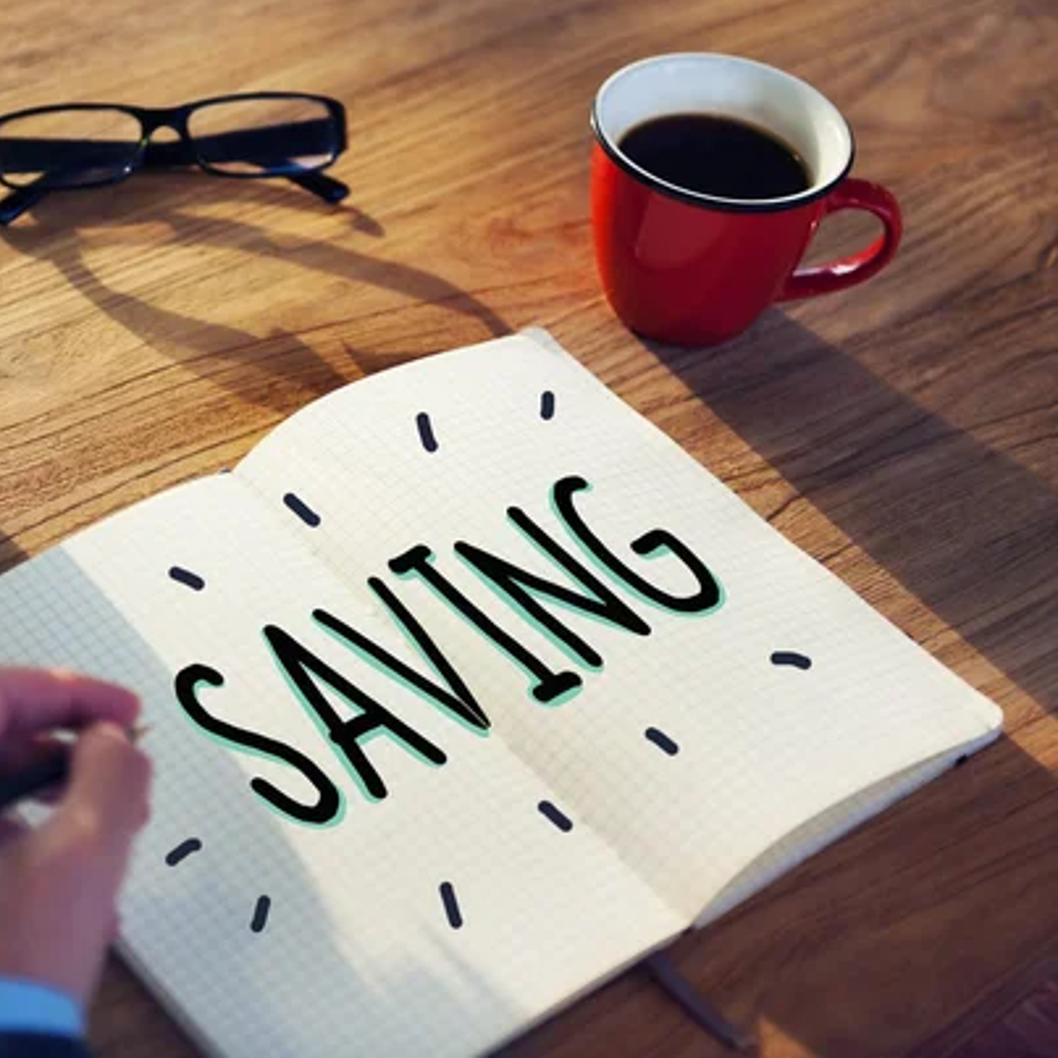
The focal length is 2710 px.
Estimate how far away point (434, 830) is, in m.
0.83
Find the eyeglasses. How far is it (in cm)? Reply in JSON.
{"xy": [132, 145], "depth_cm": 104.2}
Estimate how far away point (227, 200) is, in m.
1.04
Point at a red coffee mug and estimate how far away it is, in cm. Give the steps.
Position in the image: (710, 232)
Opposite edges: (594, 221), (886, 190)
Size in pixels = sqrt((886 - 594)^2 + (221 - 190)^2) = 294 px
Actual size: about 10.4 cm
Distance from the camera = focal length * actual size / size in pixels = 2710 * 10.4 / 294 = 95.9 cm
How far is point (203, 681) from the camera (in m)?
0.86
